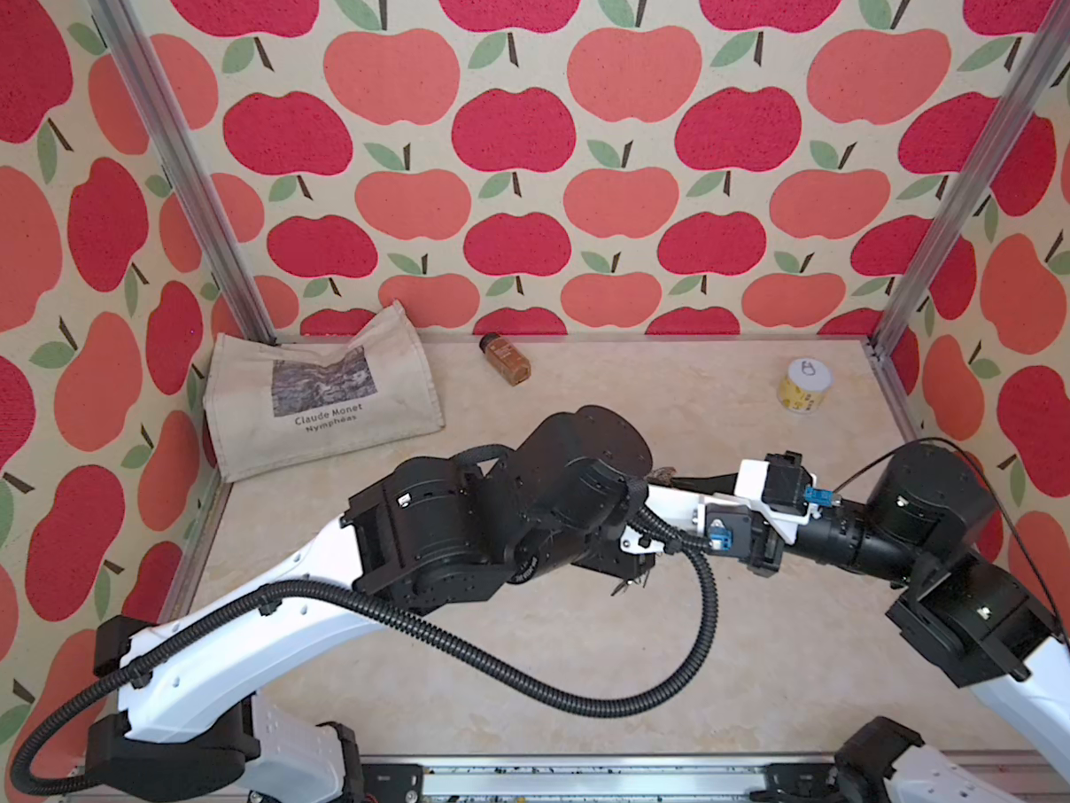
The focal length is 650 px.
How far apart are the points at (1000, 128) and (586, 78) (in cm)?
59.5
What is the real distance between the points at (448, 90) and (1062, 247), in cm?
85.9
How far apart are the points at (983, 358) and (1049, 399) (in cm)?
15.9
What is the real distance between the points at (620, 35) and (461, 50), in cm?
21.9
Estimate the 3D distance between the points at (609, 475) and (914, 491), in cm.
24.1
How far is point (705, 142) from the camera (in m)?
0.999
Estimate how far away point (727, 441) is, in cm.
108.4
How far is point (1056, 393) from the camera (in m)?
0.845
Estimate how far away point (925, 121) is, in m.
0.957
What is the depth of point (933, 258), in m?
1.106
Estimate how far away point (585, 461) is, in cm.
35.8
